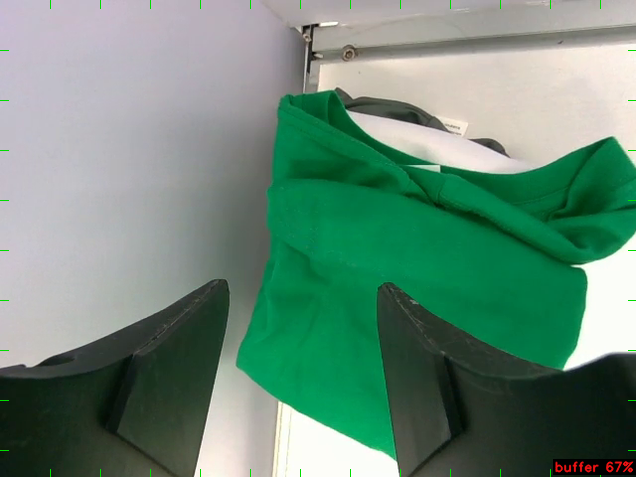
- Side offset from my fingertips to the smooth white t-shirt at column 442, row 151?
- Roughly 90 millimeters to the right for the smooth white t-shirt at column 442, row 151.
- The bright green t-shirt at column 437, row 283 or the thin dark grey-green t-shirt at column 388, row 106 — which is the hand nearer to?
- That's the bright green t-shirt.
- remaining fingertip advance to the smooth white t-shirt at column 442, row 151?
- It's 130 millimeters.
